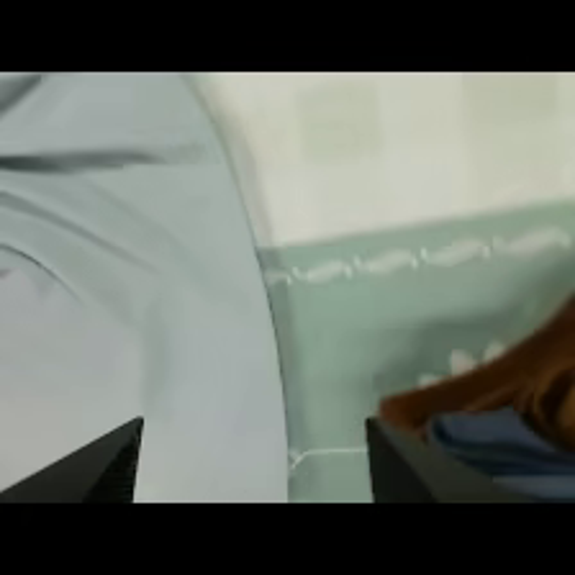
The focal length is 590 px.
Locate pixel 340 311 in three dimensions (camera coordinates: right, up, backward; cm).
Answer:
(5.1, 0.5, -33.4)

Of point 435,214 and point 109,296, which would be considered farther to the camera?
point 109,296

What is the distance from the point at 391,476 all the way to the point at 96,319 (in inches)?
10.98

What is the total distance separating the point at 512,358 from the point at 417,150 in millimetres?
117

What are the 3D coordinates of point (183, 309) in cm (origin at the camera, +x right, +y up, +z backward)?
(-4.2, 0.7, -37.5)

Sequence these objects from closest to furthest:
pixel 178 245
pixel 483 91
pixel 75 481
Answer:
pixel 75 481
pixel 483 91
pixel 178 245

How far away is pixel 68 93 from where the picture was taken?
1.170ft

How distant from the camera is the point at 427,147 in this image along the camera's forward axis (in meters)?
0.29

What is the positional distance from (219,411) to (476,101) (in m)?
0.23

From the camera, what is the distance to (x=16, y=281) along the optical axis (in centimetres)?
42.0

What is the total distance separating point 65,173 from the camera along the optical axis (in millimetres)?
375

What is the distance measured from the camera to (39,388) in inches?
17.52

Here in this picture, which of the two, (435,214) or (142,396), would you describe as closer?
(435,214)

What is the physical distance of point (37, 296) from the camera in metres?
0.42

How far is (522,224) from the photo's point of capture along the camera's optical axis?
0.945ft

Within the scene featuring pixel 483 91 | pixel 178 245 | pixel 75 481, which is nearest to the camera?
pixel 75 481

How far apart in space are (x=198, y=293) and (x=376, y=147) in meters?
0.14

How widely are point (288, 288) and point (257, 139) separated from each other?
0.09 metres

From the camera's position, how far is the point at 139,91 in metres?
0.34

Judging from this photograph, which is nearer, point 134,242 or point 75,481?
point 75,481

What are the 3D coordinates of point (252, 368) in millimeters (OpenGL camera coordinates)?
(2, -30, -368)

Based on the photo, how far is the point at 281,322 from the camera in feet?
1.15

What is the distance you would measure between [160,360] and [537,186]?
24.4cm
